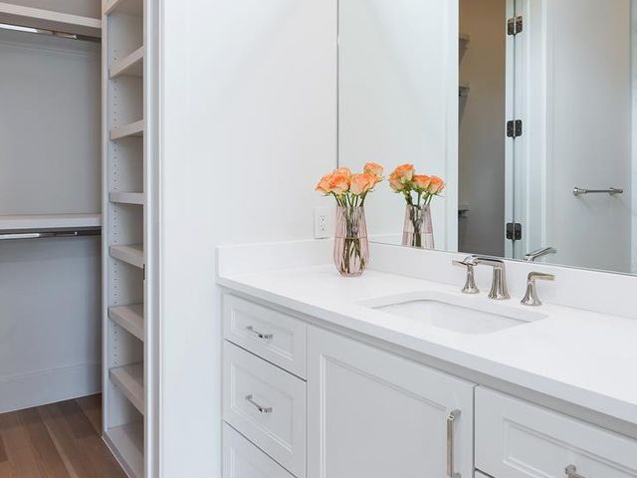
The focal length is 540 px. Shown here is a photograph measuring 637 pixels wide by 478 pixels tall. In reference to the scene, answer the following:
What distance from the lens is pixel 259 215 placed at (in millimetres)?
1802

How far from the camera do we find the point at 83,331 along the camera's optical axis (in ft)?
9.28

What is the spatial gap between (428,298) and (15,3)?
92.6 inches

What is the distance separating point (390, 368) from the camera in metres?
1.08

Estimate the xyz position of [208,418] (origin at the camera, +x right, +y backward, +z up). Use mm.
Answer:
(-340, -1745, -559)

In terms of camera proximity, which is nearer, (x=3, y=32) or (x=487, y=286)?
(x=487, y=286)

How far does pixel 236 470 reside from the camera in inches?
66.5

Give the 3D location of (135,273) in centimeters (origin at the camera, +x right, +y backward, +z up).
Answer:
(-79, -241, -15)

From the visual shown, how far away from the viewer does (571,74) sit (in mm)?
1289

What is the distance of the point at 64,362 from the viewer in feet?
9.15

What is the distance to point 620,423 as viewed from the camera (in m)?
0.72

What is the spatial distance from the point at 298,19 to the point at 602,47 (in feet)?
3.35

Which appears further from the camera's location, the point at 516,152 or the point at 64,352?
the point at 64,352

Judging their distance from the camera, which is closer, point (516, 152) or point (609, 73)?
point (609, 73)

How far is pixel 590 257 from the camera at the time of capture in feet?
4.07

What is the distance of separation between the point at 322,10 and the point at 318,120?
0.40 metres

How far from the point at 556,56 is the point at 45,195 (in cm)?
237

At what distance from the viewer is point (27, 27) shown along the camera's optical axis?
91.7 inches

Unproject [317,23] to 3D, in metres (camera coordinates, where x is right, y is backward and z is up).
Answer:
(0.00, -1.91, 0.76)

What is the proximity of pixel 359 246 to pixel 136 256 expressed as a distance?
81 cm

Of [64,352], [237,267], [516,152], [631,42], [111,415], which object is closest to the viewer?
[631,42]

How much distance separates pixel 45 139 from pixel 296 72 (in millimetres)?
1472

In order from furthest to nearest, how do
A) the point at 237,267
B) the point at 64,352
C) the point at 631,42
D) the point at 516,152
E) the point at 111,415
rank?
the point at 64,352
the point at 111,415
the point at 237,267
the point at 516,152
the point at 631,42
